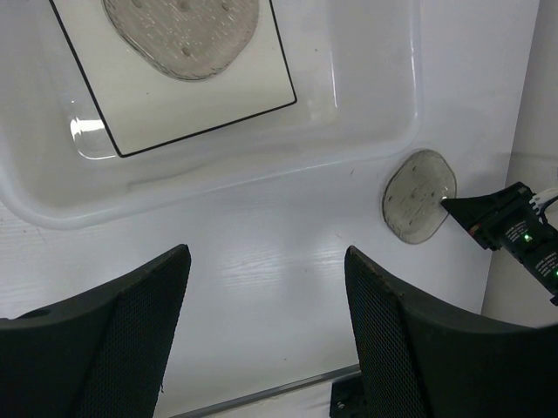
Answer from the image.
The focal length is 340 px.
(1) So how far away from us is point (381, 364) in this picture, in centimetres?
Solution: 9
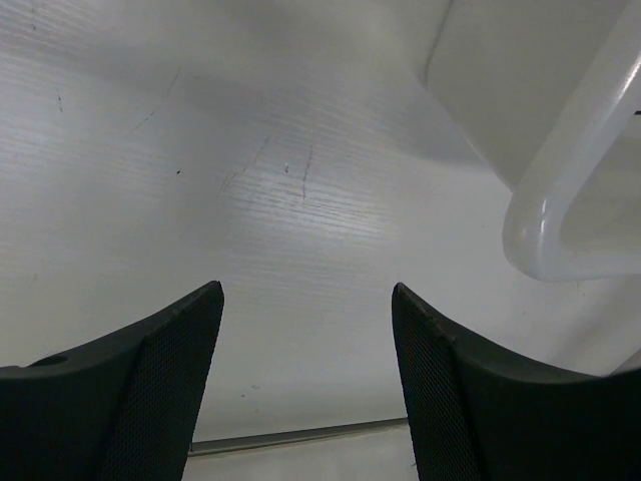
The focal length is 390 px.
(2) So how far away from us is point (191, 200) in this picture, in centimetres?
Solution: 22
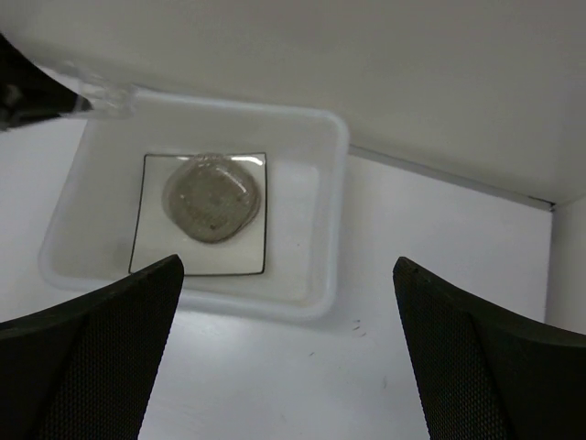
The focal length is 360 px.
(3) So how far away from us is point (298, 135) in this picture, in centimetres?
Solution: 58
